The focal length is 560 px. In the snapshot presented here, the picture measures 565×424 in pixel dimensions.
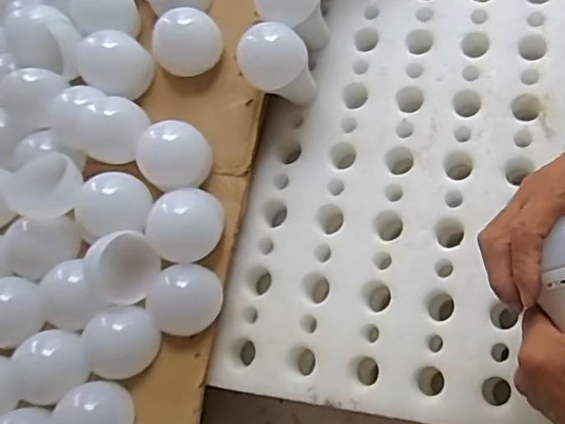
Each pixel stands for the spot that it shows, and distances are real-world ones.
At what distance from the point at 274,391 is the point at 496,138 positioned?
327mm

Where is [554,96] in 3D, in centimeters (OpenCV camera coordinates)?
(27.6, -11.9, 52.2)

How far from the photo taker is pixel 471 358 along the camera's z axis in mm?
488

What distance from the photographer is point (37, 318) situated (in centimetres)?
60.9

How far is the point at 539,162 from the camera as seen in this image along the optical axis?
1.654 feet

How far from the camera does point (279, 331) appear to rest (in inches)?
22.13

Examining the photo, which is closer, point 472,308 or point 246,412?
point 472,308

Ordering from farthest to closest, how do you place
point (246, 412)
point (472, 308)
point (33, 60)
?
1. point (33, 60)
2. point (246, 412)
3. point (472, 308)

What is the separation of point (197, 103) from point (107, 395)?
0.30 m

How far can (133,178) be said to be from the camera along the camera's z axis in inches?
23.85

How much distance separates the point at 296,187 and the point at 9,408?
12.86 inches

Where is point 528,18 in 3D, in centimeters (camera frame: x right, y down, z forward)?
(26.3, -20.9, 55.5)

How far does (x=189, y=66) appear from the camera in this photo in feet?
2.11

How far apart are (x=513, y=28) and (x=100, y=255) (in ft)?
1.52

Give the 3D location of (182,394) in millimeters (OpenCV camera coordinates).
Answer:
(-83, 166, 555)

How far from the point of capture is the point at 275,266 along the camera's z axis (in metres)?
0.58

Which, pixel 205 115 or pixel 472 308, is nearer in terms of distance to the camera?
pixel 472 308

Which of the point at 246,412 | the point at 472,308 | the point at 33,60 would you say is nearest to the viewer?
the point at 472,308

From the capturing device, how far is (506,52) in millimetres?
554

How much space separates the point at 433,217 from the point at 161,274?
0.849 ft

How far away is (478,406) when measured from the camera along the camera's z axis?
0.47 meters

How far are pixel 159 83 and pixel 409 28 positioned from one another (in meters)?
0.28
